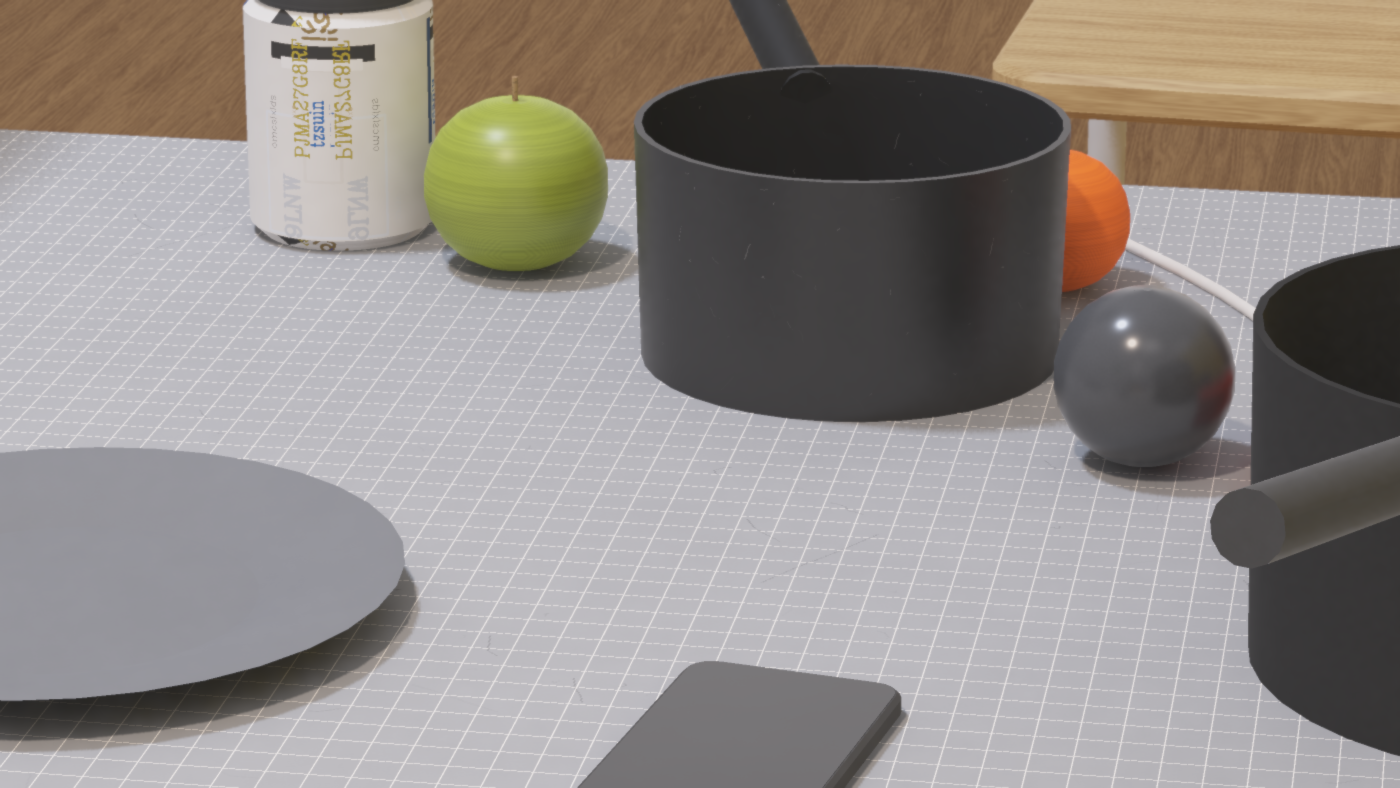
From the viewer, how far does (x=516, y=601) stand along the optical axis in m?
1.513

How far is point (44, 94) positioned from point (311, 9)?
2.774 metres

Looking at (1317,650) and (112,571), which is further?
(112,571)

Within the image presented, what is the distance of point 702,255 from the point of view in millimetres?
1687

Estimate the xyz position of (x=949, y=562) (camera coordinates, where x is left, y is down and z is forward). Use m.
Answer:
(-0.087, 0.059, 1.548)

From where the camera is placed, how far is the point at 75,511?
61.99 inches

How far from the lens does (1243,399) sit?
1.710 metres

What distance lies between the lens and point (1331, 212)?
76.56 inches

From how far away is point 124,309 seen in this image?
5.951ft

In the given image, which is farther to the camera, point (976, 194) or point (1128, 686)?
point (976, 194)

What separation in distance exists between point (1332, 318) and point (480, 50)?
3.294m

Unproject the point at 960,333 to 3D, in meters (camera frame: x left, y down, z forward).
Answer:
(-0.098, -0.023, 1.683)

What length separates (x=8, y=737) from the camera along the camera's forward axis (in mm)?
1404

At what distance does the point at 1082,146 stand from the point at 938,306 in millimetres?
2746

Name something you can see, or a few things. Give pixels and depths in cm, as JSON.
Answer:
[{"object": "ball", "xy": [1144, 376], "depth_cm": 160.0}]

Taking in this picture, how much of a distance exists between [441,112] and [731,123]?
107.53 inches

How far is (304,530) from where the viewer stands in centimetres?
154.5

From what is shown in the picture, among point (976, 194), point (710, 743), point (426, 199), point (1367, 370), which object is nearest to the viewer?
point (710, 743)
